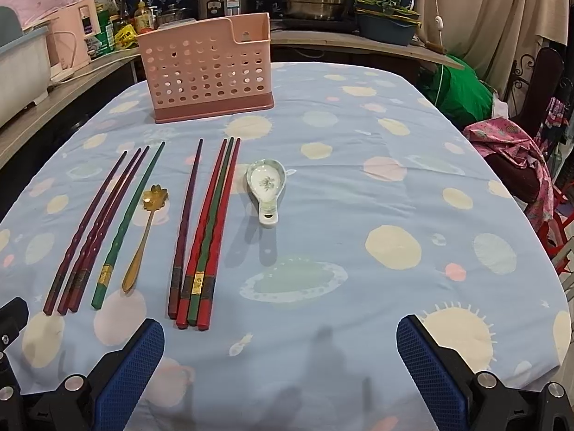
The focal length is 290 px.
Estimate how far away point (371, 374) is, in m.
0.154
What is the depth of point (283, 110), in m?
0.383
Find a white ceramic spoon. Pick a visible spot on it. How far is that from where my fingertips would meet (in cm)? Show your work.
Where the fingertips would meet: at (284, 320), depth ≈ 12.9 cm
White ceramic spoon: at (266, 188), depth ≈ 26.4 cm
Forward = object depth - fingertip depth = 26.4 - 12.9 = 13.5 cm
Right of the fingertips ≈ -1.5 cm
Down from the fingertips ≈ -8.6 cm
Total distance = sqrt(forward^2 + right^2 + down^2) = sqrt(13.5^2 + (-1.5)^2 + (-8.6)^2) = 16.1 cm
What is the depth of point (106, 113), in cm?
45.2
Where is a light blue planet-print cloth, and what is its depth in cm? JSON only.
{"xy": [373, 189], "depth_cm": 26.4}
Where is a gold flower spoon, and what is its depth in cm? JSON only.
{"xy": [142, 239], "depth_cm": 23.1}
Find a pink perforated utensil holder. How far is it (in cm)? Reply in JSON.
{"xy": [209, 70], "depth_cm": 33.5}
